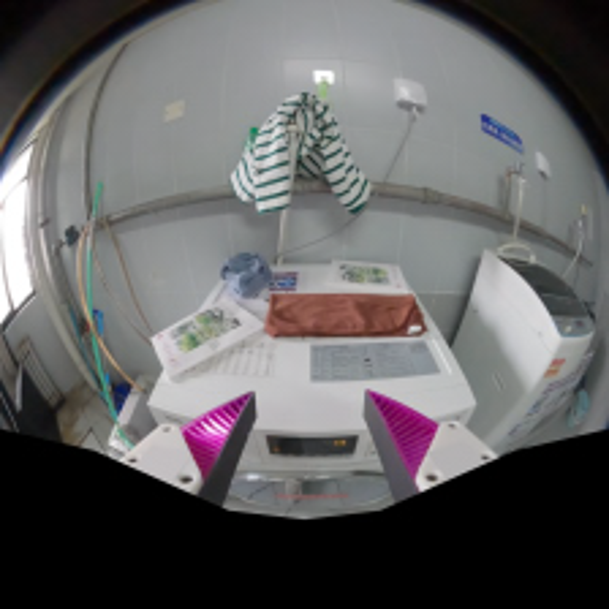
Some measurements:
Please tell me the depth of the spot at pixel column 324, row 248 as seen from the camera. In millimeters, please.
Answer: about 811mm
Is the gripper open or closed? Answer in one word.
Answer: Open
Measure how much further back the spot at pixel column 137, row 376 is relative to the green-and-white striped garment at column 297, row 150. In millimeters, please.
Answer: about 733mm
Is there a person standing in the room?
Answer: No, nobody is visible.
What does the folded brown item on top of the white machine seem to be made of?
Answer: It seems to be made of soft fabric.
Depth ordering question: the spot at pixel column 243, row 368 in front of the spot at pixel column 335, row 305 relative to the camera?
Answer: yes
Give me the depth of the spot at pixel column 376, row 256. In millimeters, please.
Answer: about 817mm
